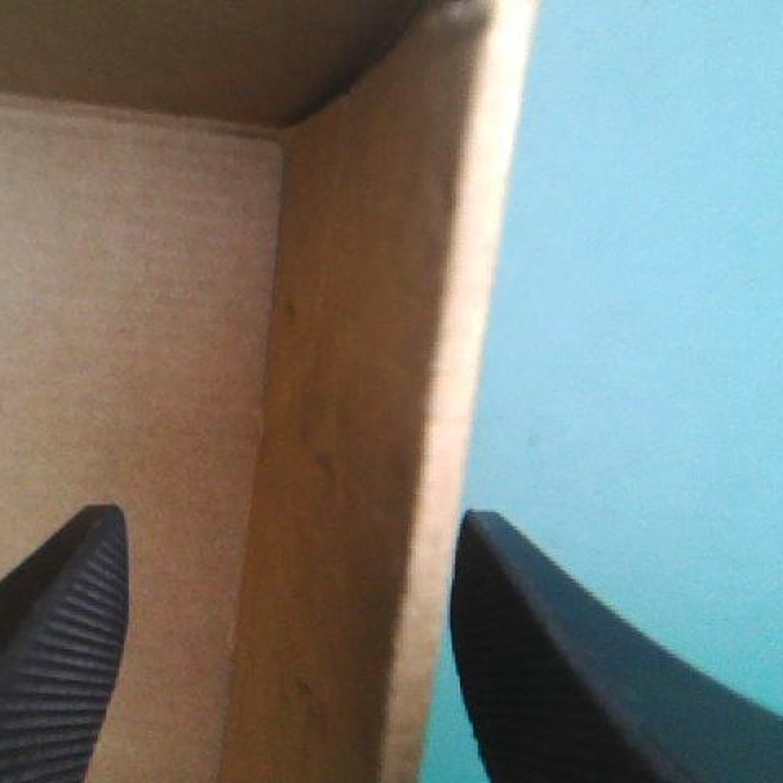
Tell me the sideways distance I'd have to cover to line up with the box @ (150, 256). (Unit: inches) left 1.2
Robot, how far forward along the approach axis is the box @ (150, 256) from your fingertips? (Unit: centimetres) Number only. 6.5
